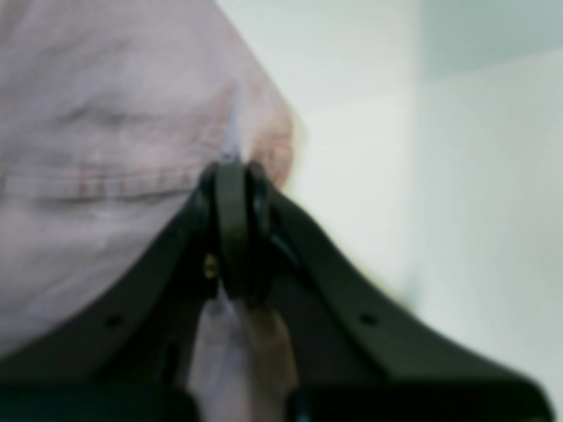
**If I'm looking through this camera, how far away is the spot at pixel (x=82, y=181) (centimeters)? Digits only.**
11.3

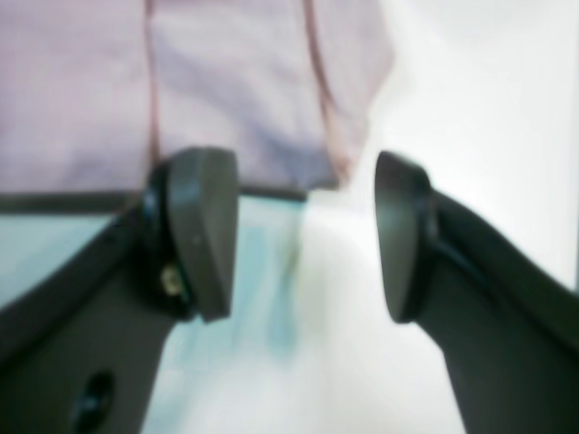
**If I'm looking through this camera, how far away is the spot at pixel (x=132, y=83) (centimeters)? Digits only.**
13.8

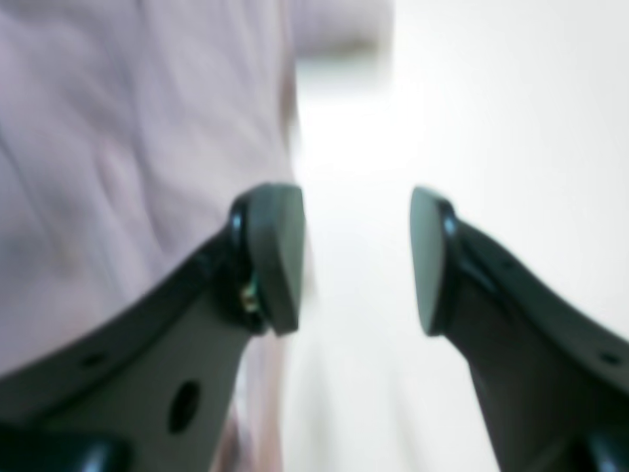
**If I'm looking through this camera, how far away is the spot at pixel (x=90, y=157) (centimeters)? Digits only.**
24.7

